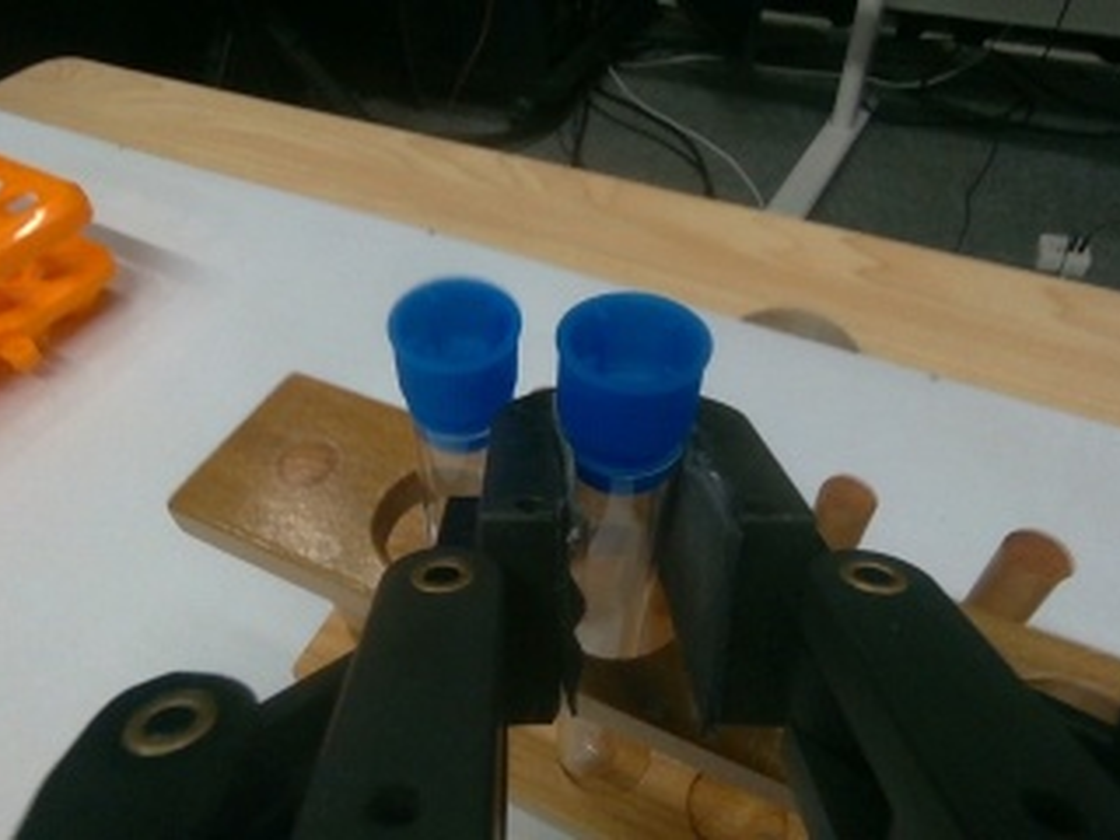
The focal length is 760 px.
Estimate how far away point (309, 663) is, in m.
0.181
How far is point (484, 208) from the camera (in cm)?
36.9
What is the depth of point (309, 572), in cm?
11.8
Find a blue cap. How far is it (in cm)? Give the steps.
Location: (635, 341)
Edge pixels: (635, 295), (635, 488)
Size in pixels = 488 − 295 = 193 px
Actual size ≈ 2.0 cm
Depth = focal length × actual size / size in pixels = 760 × 2.0 / 193 = 7.9 cm
